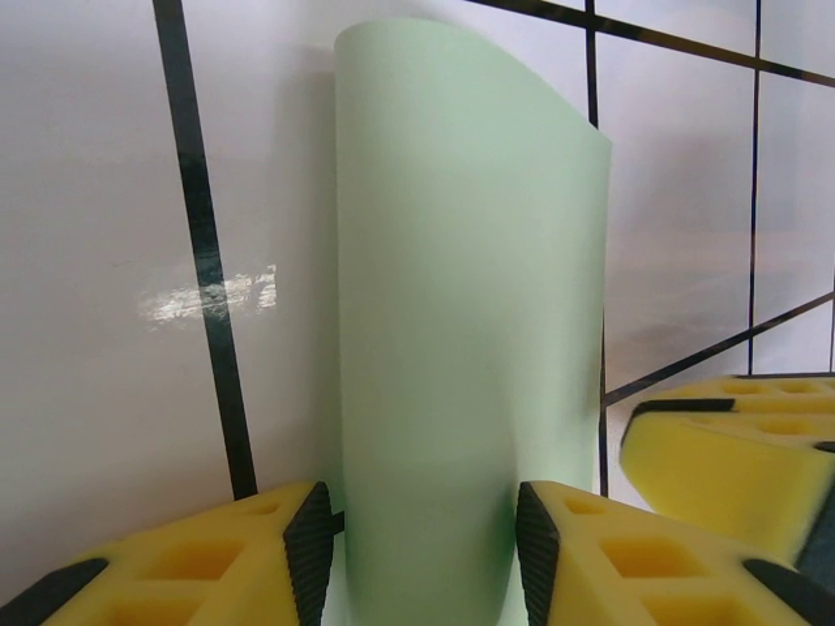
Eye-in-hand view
how far forward must the claw go to be level with the pale green paper near (474, 176)
Answer:
about 0.7 inches
The gripper should point straight at the pale green paper near (474, 176). How far must it move in each in-plane direction?
Answer:
right 0.3 inches / up 2.2 inches
